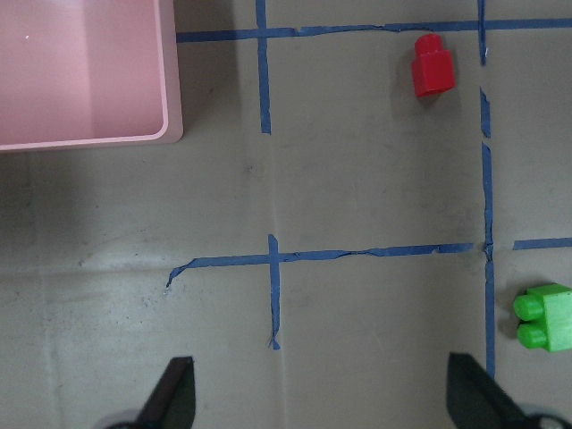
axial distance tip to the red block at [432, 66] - 27.0 cm
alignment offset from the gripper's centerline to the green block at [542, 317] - Right 25.7 cm and down 7.7 cm
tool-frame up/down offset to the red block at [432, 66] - Up 18.2 cm
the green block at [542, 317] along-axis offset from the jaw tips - 27.0 cm
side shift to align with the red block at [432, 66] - Right 13.1 cm
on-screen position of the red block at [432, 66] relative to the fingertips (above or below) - Above
